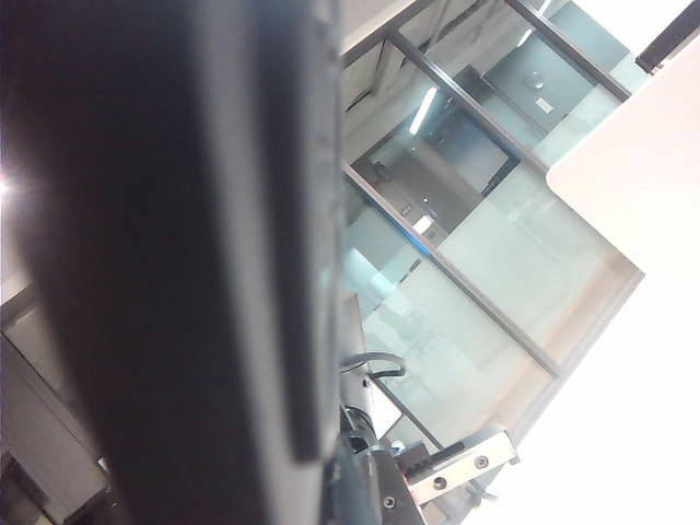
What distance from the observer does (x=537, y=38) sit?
3.916 m

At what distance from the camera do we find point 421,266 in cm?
359.2

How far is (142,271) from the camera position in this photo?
0.215ft

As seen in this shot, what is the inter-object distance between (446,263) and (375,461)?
11.262 ft

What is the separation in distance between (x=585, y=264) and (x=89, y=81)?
12.886ft

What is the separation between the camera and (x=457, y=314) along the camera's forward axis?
353.1cm

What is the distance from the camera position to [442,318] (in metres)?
3.526

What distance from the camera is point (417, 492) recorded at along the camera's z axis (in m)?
0.226

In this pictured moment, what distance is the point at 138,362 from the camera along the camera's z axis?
0.228 ft

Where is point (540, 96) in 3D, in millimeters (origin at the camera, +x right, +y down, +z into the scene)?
(1420, -1263, 3845)

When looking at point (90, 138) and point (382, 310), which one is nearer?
point (90, 138)

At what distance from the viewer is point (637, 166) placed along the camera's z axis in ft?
2.661

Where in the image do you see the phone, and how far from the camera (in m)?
[163,272], 0.066 m

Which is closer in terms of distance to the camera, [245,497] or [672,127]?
[245,497]

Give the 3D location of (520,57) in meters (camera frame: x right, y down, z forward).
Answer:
(1.278, -1.587, 3.899)

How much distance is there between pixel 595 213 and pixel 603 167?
0.421 ft

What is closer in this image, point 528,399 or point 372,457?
point 372,457
